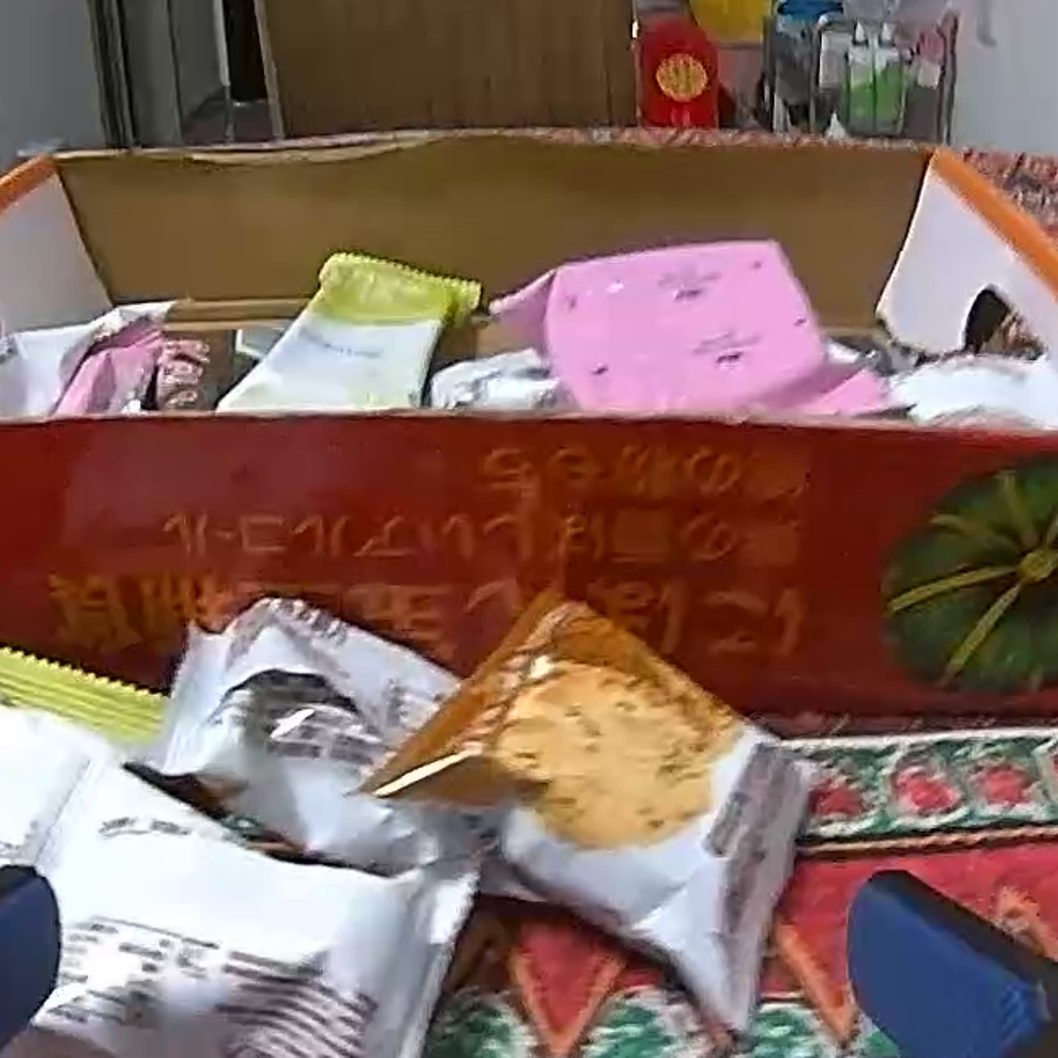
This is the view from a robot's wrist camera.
Compared with the orange cracker packet at [649, 811], is the box at [876, 568] down or up in the picture?
up
From the camera's view, compared with the orange cracker packet at [649, 811], is the green packet at [124, 714] right or left?
left
For a robot that picked up the box at [876, 568], which way would it carry it to reach the orange cracker packet at [649, 811], left or right in the frame?
left
